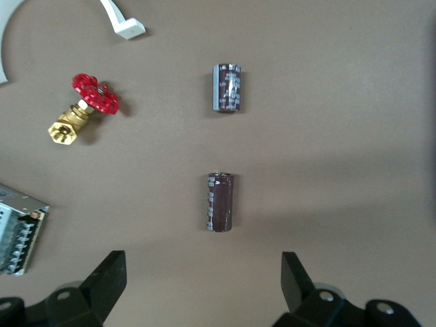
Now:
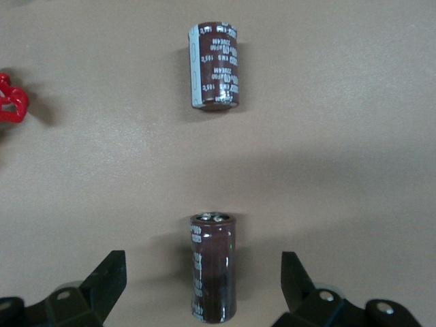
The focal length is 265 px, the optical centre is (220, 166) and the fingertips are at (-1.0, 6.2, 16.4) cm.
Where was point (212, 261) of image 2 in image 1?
[219, 197]
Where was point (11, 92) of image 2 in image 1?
[110, 96]
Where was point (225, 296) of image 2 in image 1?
[226, 217]
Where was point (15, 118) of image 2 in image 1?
[112, 112]
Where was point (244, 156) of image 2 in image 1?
[242, 140]
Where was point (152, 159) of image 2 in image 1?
[187, 139]
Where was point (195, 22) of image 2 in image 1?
[216, 58]
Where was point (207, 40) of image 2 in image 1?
[223, 74]
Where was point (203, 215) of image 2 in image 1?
[215, 173]
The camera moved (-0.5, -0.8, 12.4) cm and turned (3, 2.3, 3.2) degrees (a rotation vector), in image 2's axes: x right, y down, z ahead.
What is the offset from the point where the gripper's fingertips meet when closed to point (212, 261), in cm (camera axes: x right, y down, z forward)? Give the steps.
Match in image 1: (219, 197)
Lens distortion: small
Corrected for the turn = (219, 197) rotated by (-3, -2.3, -3.2) degrees = (210, 211)
Shift in y = 211 − 261 = -50 px
Pixels from centre = 211 − 166 = 45 px
Depth = (focal length × move down − pixels from centre × move ahead) / shift = (265 × (-0.8) − 45 × 12.4) / (-50) = (-212 − 558) / (-50) = -770 / (-50) = 15.4 cm
Right of the camera = (x − centre x) × depth / focal length = (212 − 220) × 15.4 / 265 = -0.5 cm
Down from the camera = (y − centre y) × depth / focal length = (261 − 166) × 15.4 / 265 = 5.5 cm
From the fingertips = (right, down, depth) − fingertips = (-0.5, 5.5, 15.4) − (-1.0, 6.2, 16.4) = (0.5, -0.7, -1.0) cm
Between the fingers? yes
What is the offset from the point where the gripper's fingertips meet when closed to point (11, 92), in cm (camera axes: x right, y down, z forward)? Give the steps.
Match in image 1: (110, 96)
Lens distortion: small
Corrected for the turn = (110, 96) rotated by (-3, -2.3, -3.2) degrees = (95, 116)
Shift in x = 95 − 11 = 84 px
Pixels from centre = 95 − 220 = -125 px
Depth = (focal length × move right − pixels from centre × move ahead) / shift = (265 × (-0.5) − (-125) × 12.4) / 84 = (-132.5 − (-1550)) / 84 = 1417.5 / 84 = 16.9 cm
Right of the camera = (x − centre x) × depth / focal length = (11 − 220) × 16.9 / 265 = -13.3 cm
Down from the camera = (y − centre y) × depth / focal length = (92 − 166) × 16.9 / 265 = -4.7 cm
From the fingertips = (right, down, depth) − fingertips = (-13.3, -4.7, 16.9) − (-1.0, 6.2, 16.4) = (-12.3, -10.9, 0.5) cm
Between the fingers? no
